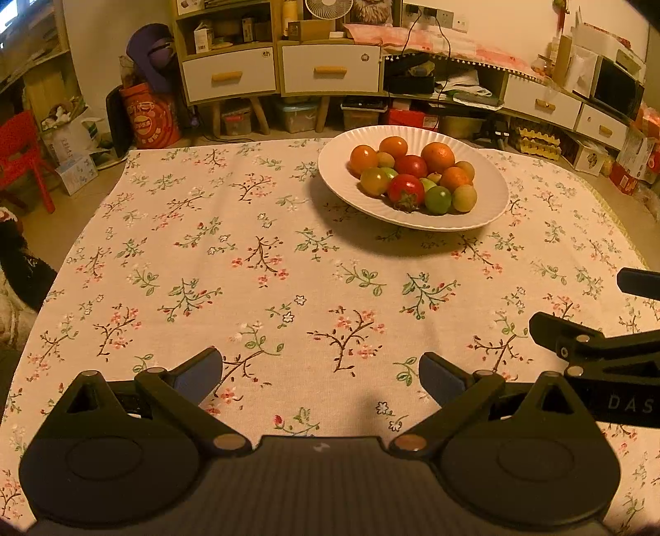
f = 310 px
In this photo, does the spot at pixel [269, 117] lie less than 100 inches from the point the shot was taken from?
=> yes
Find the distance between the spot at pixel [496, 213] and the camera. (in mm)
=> about 250 millimetres
